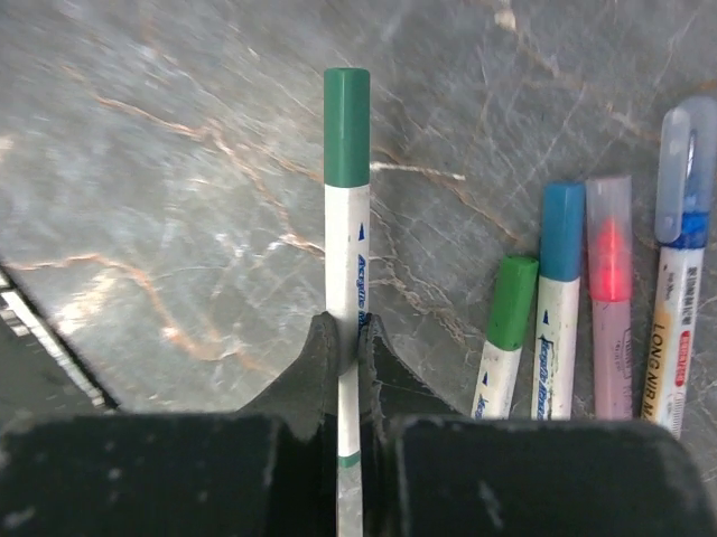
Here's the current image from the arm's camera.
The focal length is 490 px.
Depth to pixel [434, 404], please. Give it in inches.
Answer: I'd say 3 inches.
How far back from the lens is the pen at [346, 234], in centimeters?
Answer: Looks like 13 centimeters.
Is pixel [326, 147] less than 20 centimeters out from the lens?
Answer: yes
